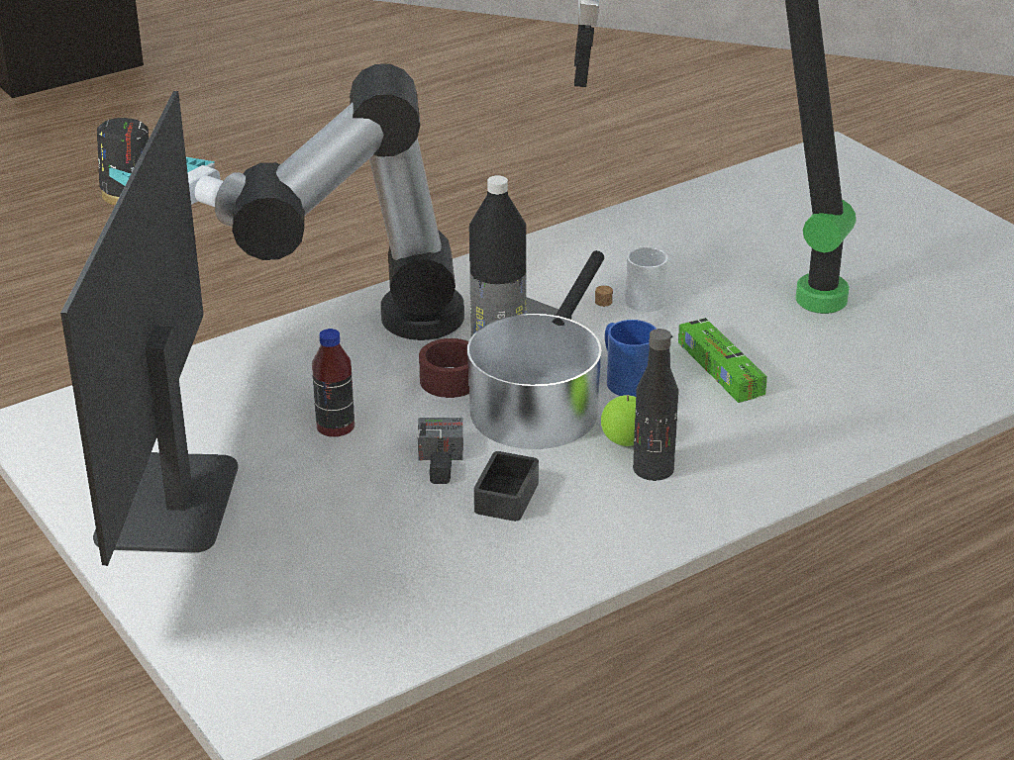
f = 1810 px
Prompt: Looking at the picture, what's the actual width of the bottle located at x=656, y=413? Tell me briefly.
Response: Around 0.2 ft, I'd say.

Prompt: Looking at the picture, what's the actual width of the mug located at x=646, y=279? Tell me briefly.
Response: Around 0.2 ft, I'd say.

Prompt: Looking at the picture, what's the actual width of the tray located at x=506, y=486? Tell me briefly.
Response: Around 0.3 ft, I'd say.

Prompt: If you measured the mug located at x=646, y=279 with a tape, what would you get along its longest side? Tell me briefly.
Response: Maybe 0.4 ft.

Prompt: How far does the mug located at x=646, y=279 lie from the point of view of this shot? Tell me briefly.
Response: Around 9.8 ft.

